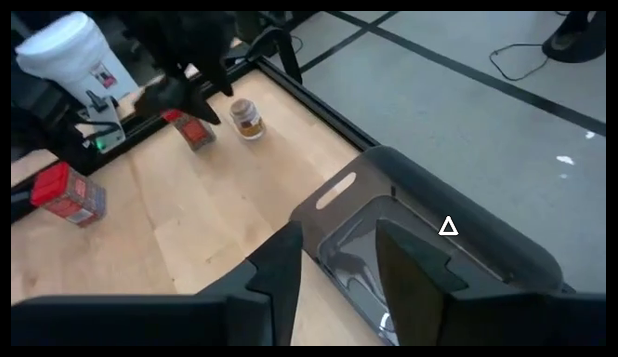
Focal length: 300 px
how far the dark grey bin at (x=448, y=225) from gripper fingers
252 mm
